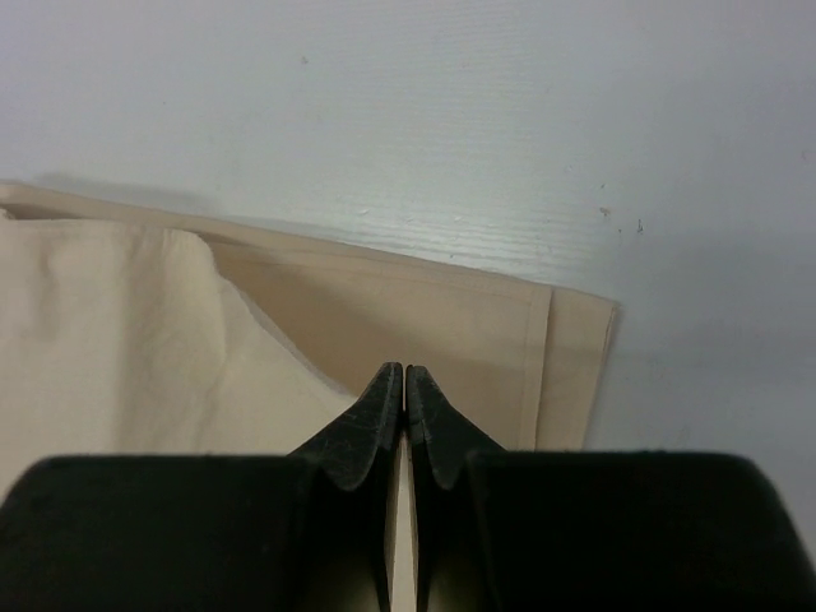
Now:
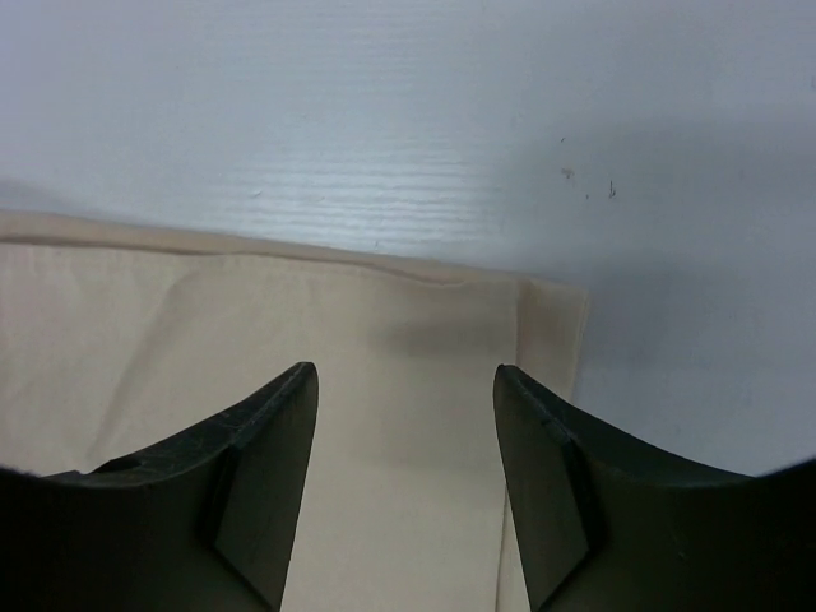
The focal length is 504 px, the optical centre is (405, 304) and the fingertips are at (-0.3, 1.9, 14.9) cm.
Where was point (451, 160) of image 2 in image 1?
[515, 196]
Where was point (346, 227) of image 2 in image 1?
[429, 242]
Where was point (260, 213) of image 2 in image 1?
[365, 227]
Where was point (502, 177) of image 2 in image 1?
[553, 211]
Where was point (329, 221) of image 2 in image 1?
[417, 236]
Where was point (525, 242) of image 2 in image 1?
[567, 263]
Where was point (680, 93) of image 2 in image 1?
[699, 156]
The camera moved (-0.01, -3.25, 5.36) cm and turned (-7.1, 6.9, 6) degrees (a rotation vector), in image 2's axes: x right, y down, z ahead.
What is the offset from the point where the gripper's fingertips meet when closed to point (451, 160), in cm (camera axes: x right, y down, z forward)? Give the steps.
In image 1: (515, 196)
Lens distortion: small
With the camera's turn undone = (515, 196) rotated by (7.1, -6.9, -6) degrees = (440, 123)
Disparity in y = 123 - 160 = -37 px
Pixels from centre = 123 - 304 = -181 px
Depth = (focal length · move down - pixels from centre · move ahead) / disparity = (504 · (-3.25) - (-181) · 5.36) / (-37) = (-1638 - (-970.16)) / (-37) = -667.84 / (-37) = 18.0 cm
Right of the camera = (x - centre x) · depth / focal length = (451 - 405) · 18.0 / 504 = 1.6 cm
Down from the camera = (y - centre y) · depth / focal length = (160 - 304) · 18.0 / 504 = -5.1 cm
Offset = (right, down, depth) - fingertips = (1.6, -5.1, 18.0) - (-0.3, 1.9, 14.9) = (1.9, -7.0, 3.1) cm
Is that point where the fingertips would close? no
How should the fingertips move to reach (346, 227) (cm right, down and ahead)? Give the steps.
In image 1: (429, 242)
Lens distortion: small
With the camera's turn undone = (429, 242) rotated by (7.1, -6.9, -6) degrees = (358, 178)
Disparity in y = 178 - 227 = -49 px
Pixels from centre = 178 - 304 = -126 px
Depth = (focal length · move down - pixels from centre · move ahead) / disparity = (504 · (-3.25) - (-126) · 5.36) / (-49) = (-1638 - (-675.36)) / (-49) = -962.64 / (-49) = 19.6 cm
Right of the camera = (x - centre x) · depth / focal length = (346 - 405) · 19.6 / 504 = -2.3 cm
Down from the camera = (y - centre y) · depth / focal length = (227 - 304) · 19.6 / 504 = -3.0 cm
Offset = (right, down, depth) - fingertips = (-2.3, -3.0, 19.6) - (-0.3, 1.9, 14.9) = (-2.0, -4.9, 4.7) cm
Is that point where the fingertips would close? no
